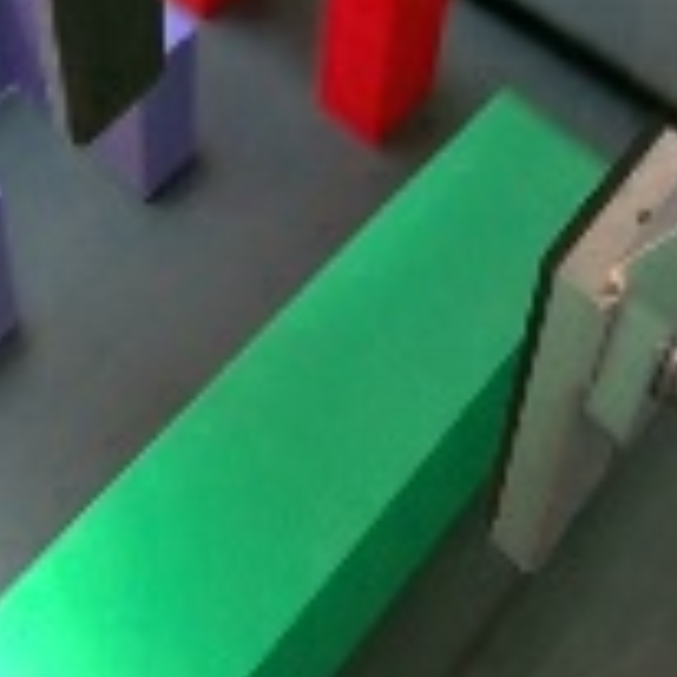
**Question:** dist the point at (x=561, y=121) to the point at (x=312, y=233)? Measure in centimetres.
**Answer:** About 8.0 cm.

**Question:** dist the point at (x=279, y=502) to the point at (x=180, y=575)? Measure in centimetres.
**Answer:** About 2.1 cm.

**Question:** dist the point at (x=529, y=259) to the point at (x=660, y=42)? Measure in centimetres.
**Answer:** About 11.7 cm.

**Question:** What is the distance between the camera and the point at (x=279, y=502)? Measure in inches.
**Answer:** That's 7.2 in.

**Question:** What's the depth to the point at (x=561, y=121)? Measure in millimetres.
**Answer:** About 303 mm.

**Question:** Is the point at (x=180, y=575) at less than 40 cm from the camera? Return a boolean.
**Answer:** True

